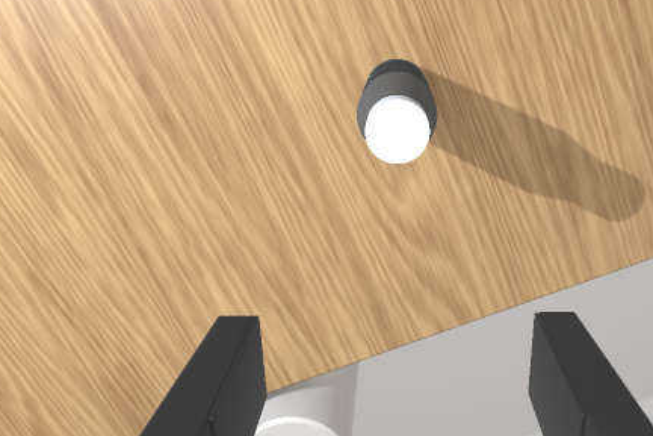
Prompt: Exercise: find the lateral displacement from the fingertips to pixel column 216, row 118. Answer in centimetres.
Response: 12.2 centimetres to the left

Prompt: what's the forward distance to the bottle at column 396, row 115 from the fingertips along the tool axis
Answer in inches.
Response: ~6.7 inches

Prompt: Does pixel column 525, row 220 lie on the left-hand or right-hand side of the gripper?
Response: right

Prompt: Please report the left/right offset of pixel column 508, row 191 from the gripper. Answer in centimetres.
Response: 8.2 centimetres to the right

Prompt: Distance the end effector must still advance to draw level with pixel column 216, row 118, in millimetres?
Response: ~308 millimetres

